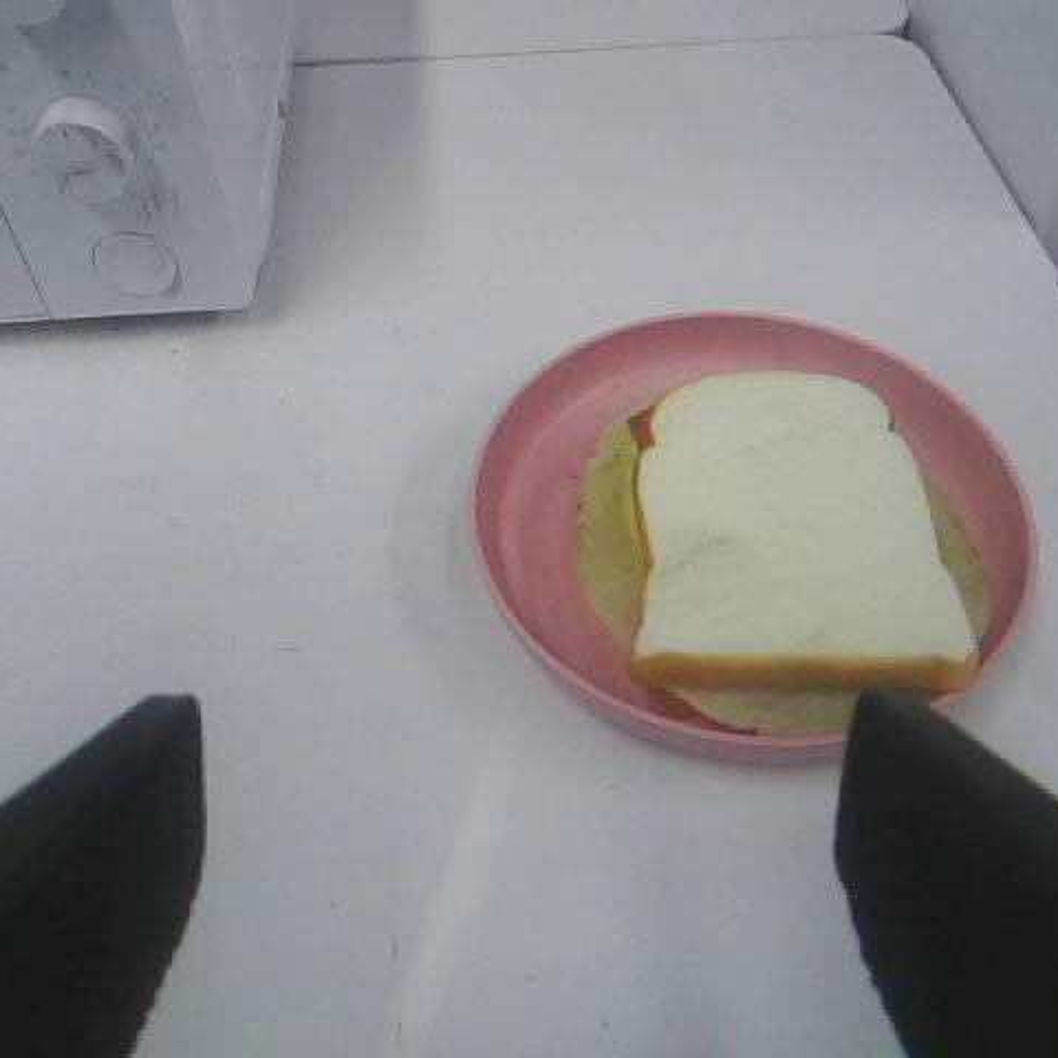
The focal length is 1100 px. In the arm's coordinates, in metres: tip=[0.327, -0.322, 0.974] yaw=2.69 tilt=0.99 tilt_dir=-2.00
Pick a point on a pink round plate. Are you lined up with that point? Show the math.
Pink round plate: at (536, 474)
Going straight down, the gripper lands: below the image
Offset right in the image ≈ 0.005 m
Offset up in the image ≈ 0.221 m
Image right, in the arm's axes = (cos(yaw), sin(yaw)) = (cos(2.69), sin(2.69)) = (-0.900, 0.436)
Image up, in the arm's axes = (-sin(yaw), cos(yaw)) = (-0.436, -0.900)
Move = offset right × image right + offset up × image up = 0.005 × (-0.900, 0.436) + 0.221 × (-0.436, -0.900) = (-0.101, -0.197) m
Target = tip + move = (0.327, -0.322) + (-0.101, -0.197) = (0.226, -0.519) m
Distance to move = √((-0.101)² + (-0.197)²) = 0.221 m
Lined up (within 0.02 m)? 0.221 ≥ 0.02, so no
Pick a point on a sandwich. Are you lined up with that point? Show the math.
Sandwich: at (783, 530)
Going straight down, the gripper lands: below the image
Offset right in the image ≈ 0.091 m
Offset up in the image ≈ 0.166 m
Image right, in the arm's axes = (cos(yaw), sin(yaw)) = (cos(2.69), sin(2.69)) = (-0.900, 0.436)
Image up, in the arm's axes = (-sin(yaw), cos(yaw)) = (-0.436, -0.900)
Move = offset right × image right + offset up × image up = 0.091 × (-0.900, 0.436) + 0.166 × (-0.436, -0.900) = (-0.154, -0.110) m
Target = tip + move = (0.327, -0.322) + (-0.154, -0.110) = (0.173, -0.432) m
Distance to move = √((-0.154)² + (-0.110)²) = 0.189 m
Lined up (within 0.02 m)? 0.189 ≥ 0.02, so no
